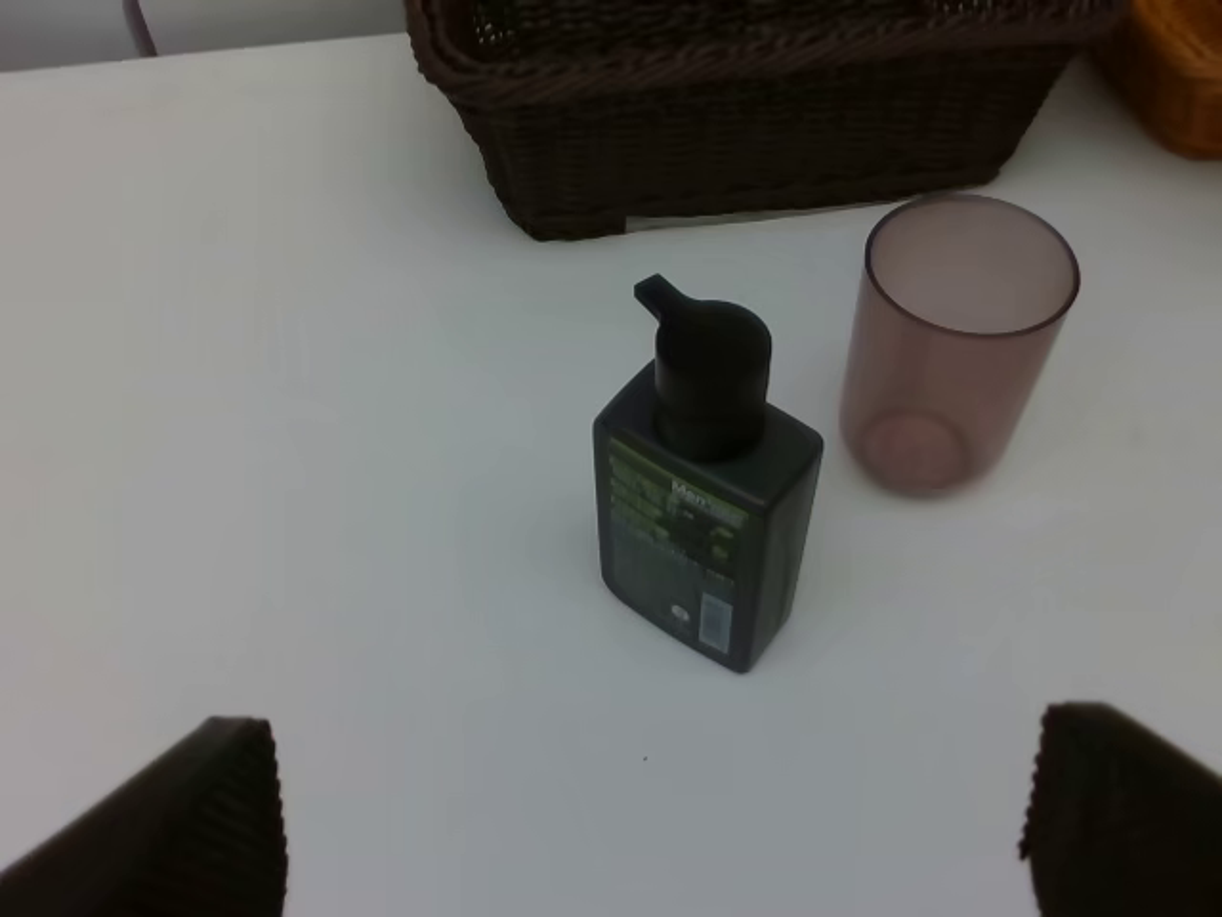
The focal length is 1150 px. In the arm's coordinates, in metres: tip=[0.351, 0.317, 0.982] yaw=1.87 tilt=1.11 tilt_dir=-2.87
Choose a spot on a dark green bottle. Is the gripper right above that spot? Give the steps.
Dark green bottle: pixel (707, 499)
Where the gripper would land: below the image
Offset right in the image ~ 0.030 m
Offset up in the image ~ 0.148 m
Image right, in the arm's axes = (cos(yaw), sin(yaw)) = (cos(1.87), sin(1.87)) = (-0.295, 0.956)
Image up, in the arm's axes = (-sin(yaw), cos(yaw)) = (-0.956, -0.295)
Move = offset right * image right + offset up * image up = 0.030 * (-0.295, 0.956) + 0.148 * (-0.956, -0.295) = (-0.150, -0.015) m
New position = tip + move = (0.351, 0.317) + (-0.150, -0.015) = (0.201, 0.302) m
Length of the move = sqrt((-0.150)**2 + (-0.015)**2) = 0.151 m
Lined up (within 0.02 m)? 0.151 >= 0.02, so no
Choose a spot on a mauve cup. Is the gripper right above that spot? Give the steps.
Mauve cup: pixel (953, 342)
Where the gripper would land: below the image
Offset right in the image ~ 0.110 m
Offset up in the image ~ 0.206 m
Image right, in the arm's axes = (cos(yaw), sin(yaw)) = (cos(1.87), sin(1.87)) = (-0.295, 0.956)
Image up, in the arm's axes = (-sin(yaw), cos(yaw)) = (-0.956, -0.295)
Move = offset right * image right + offset up * image up = 0.110 * (-0.295, 0.956) + 0.206 * (-0.956, -0.295) = (-0.229, 0.044) m
New position = tip + move = (0.351, 0.317) + (-0.229, 0.044) = (0.122, 0.361) m
Length of the move = sqrt((-0.229)**2 + 0.044**2) = 0.233 m
Lined up (within 0.02 m)? 0.233 >= 0.02, so no
